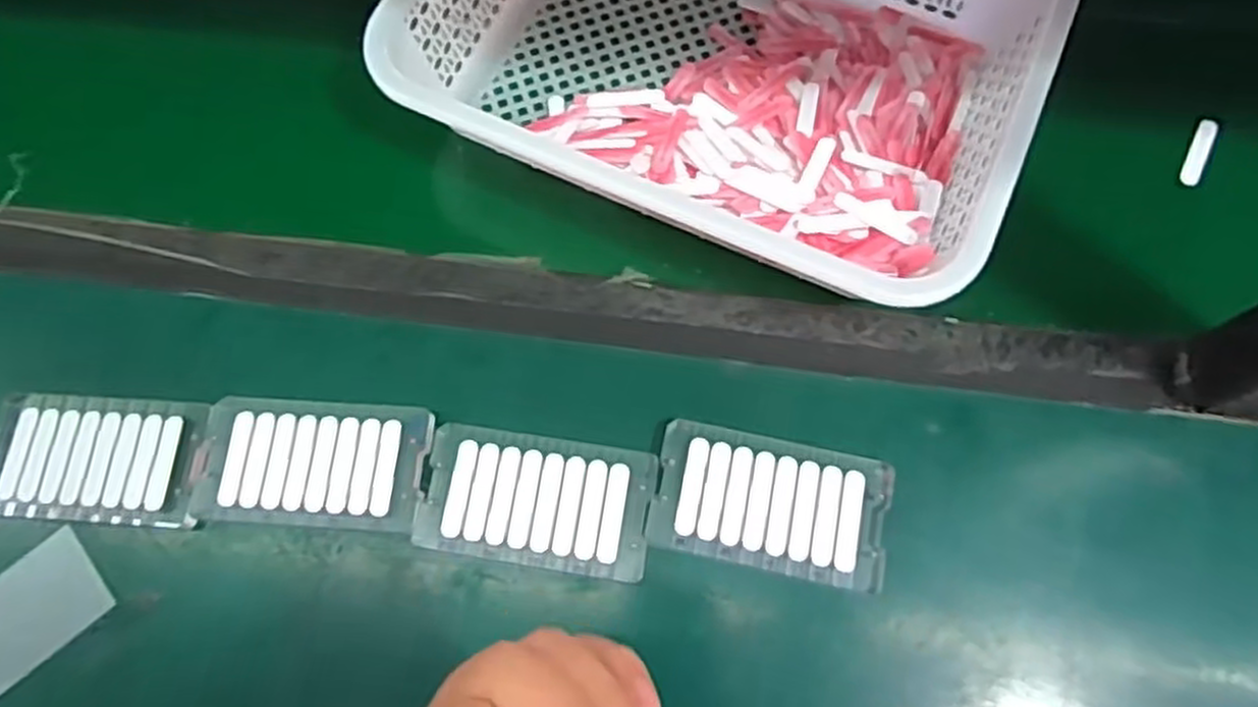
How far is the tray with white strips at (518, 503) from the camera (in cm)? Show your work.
Edges: (417, 505), (646, 543)
Actual size ≈ 12.5 cm
Apparent size = √((646 − 417)² + (543 − 505)²) = 232 px
Focal length ≈ 800 px
Distance = focal length × actual size / apparent size = 800 × 12.5 / 232 = 43.1 cm
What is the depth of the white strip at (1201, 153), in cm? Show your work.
Edges: (1211, 118), (1186, 187)
Actual size ≈ 4.6 cm
Apparent size = √((1211 − 1186)² + (187 − 118)²) = 73 px
Distance = focal length × actual size / apparent size = 800 × 4.6 / 73 = 50.4 cm
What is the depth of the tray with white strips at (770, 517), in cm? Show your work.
Edges: (659, 481), (882, 529)
Actual size ≈ 12.1 cm
Apparent size = √((882 − 659)² + (529 − 481)²) = 228 px
Distance = focal length × actual size / apparent size = 800 × 12.1 / 228 = 42.5 cm
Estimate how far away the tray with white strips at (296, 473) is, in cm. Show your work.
Edges: (199, 457), (423, 470)
Actual size ≈ 12.3 cm
Apparent size = √((423 − 199)² + (470 − 457)²) = 224 px
Distance = focal length × actual size / apparent size = 800 × 12.3 / 224 = 43.9 cm
